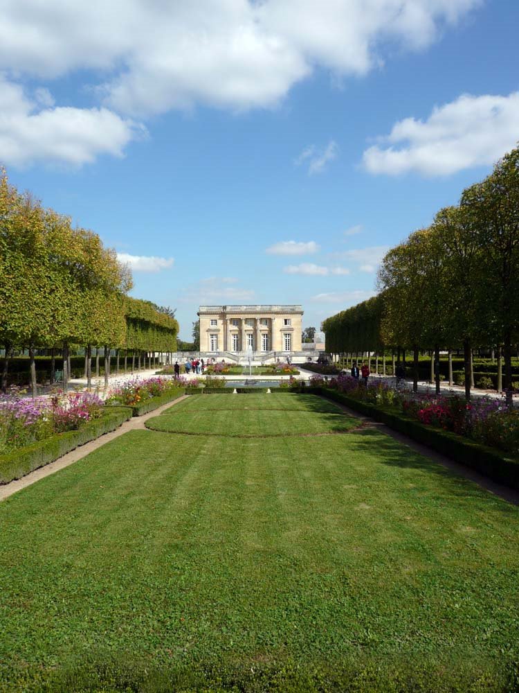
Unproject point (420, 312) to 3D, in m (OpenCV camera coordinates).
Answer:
(8.17, -1.70, 23.77)

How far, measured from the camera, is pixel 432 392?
25.5 metres

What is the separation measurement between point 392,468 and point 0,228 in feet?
62.6

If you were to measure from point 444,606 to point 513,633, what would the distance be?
23.1 inches

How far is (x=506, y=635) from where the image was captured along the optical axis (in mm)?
4012

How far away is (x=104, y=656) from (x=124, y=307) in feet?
111

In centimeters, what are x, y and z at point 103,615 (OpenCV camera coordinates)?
(-144, 248, 433)

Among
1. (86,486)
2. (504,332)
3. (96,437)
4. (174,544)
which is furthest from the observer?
(504,332)

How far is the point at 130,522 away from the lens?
259 inches

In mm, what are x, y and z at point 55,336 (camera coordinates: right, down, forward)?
(-9713, -477, 22234)

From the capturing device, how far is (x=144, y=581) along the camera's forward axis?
16.0 feet

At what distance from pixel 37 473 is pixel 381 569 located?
292 inches

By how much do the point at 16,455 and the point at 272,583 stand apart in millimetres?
6569

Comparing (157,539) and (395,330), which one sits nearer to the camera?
(157,539)

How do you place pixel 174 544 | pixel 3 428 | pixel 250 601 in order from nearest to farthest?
pixel 250 601 → pixel 174 544 → pixel 3 428

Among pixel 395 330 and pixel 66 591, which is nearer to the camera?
pixel 66 591

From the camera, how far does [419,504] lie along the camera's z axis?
23.9 feet

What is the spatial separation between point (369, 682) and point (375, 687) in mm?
54

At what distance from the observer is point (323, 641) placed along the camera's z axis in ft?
12.9

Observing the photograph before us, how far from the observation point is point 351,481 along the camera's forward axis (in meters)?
8.52

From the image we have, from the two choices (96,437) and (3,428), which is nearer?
(3,428)

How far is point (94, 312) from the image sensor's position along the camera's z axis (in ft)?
91.1

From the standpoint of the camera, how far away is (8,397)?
1234cm
